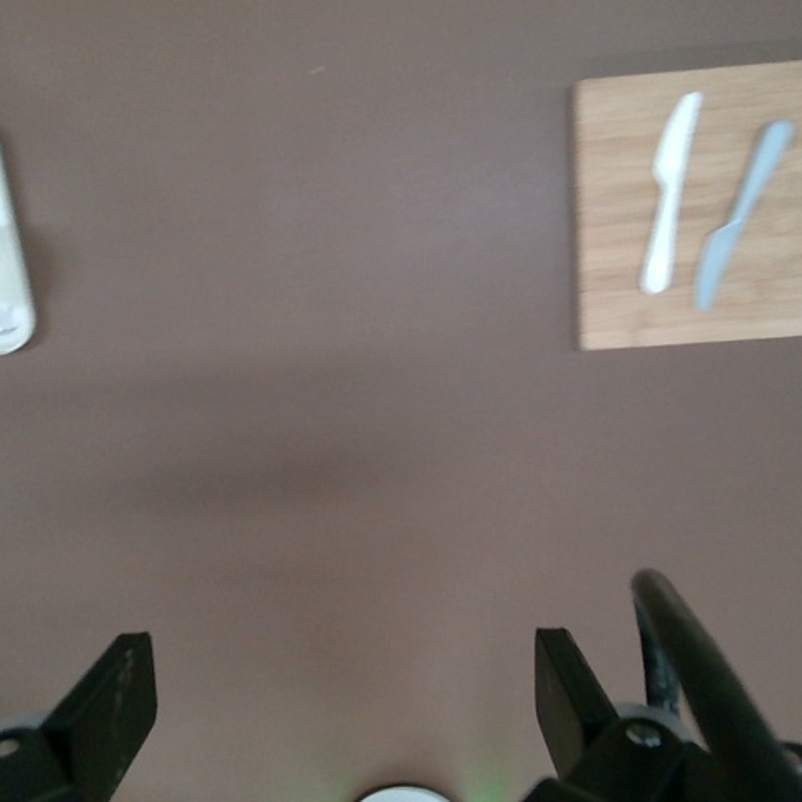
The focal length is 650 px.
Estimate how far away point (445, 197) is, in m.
0.594
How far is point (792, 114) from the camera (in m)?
0.560
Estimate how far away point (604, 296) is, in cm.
59.8
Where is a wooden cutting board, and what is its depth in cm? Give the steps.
Location: (792, 283)
Opposite edges: (739, 68), (758, 336)
Size in pixels = sqrt((758 - 739)^2 + (336 - 68)^2) = 269 px
Physical size ≈ 23.6 cm
Distance = focal length * physical size / size in pixels = 650 * 23.6 / 269 = 57.0 cm
